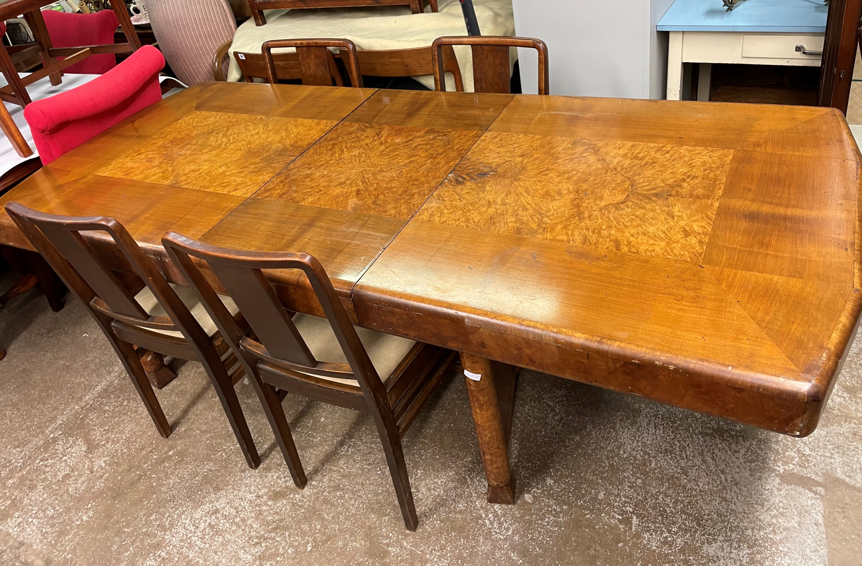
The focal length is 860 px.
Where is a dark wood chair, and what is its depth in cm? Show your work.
Location: (315, 351)
Opposite edges: (165, 235), (408, 426)
Size in pixels = sqrt((408 - 165)^2 + (426 - 235)^2) = 309 px
Actual size ≈ 71.6 cm
Depth = focal length * actual size / size in pixels = 860 * 71.6 / 309 = 199.3 cm
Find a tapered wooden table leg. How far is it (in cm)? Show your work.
Location: (492, 421)
Opposite edges: (480, 357), (503, 502)
Size in pixels = sqrt((503 - 480)^2 + (502 - 357)^2) = 147 px
Actual size ≈ 34.8 cm
Depth = focal length * actual size / size in pixels = 860 * 34.8 / 147 = 203.6 cm
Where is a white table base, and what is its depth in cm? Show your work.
Location: (733, 53)
Opposite edges: (667, 64), (822, 41)
Size in pixels = sqrt((822 - 667)^2 + (64 - 41)^2) = 157 px
Actual size ≈ 50.5 cm
Depth = focal length * actual size / size in pixels = 860 * 50.5 / 157 = 276.6 cm
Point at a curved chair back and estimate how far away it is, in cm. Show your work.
Location: (272, 311)
Opposite edges: (165, 234), (384, 391)
Size in pixels = sqrt((384 - 165)^2 + (391 - 234)^2) = 269 px
Actual size ≈ 56.7 cm
Depth = focal length * actual size / size in pixels = 860 * 56.7 / 269 = 181.3 cm
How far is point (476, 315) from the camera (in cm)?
167.2
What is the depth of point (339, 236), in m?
1.96
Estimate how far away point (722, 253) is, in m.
1.70
